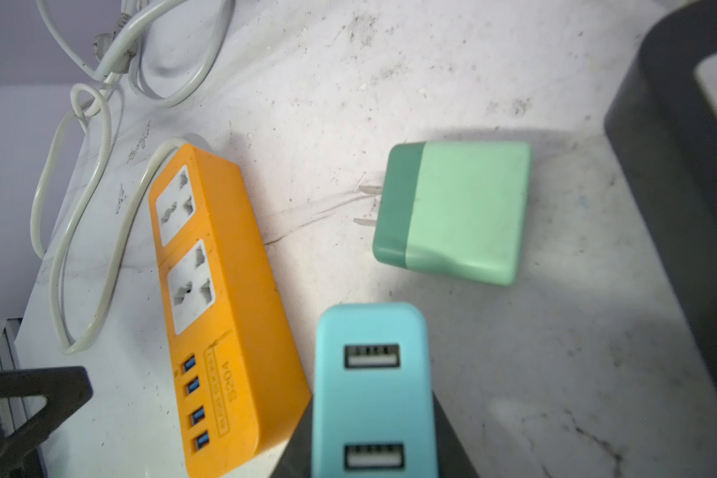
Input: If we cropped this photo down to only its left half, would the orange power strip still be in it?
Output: yes
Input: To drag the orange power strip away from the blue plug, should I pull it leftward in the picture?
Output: yes
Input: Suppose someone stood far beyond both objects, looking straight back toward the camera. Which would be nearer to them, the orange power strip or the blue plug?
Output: the orange power strip
